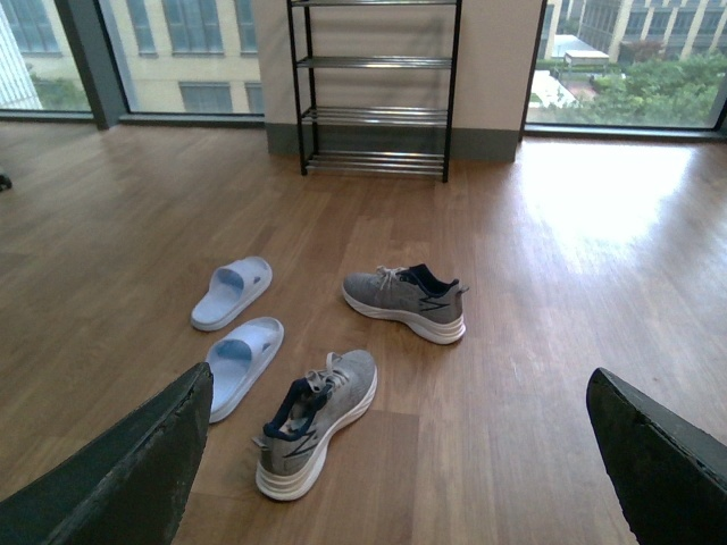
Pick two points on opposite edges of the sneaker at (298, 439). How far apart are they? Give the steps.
True span ≈ 25.4 cm
Edge pixels: (262, 491), (361, 351)
Apparent span = sqrt((361 - 262)^2 + (491 - 351)^2) = 171 px
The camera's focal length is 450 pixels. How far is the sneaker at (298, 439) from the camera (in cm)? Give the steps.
Depth = focal length * true span / apparent span = 450 * 25.4 / 171 = 66.8 cm
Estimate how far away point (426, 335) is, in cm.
85.7
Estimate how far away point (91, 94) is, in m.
2.11
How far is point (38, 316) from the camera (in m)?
0.95
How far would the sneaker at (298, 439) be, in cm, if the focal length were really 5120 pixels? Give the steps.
Depth = focal length * true span / apparent span = 5120 * 25.4 / 171 = 760.5 cm
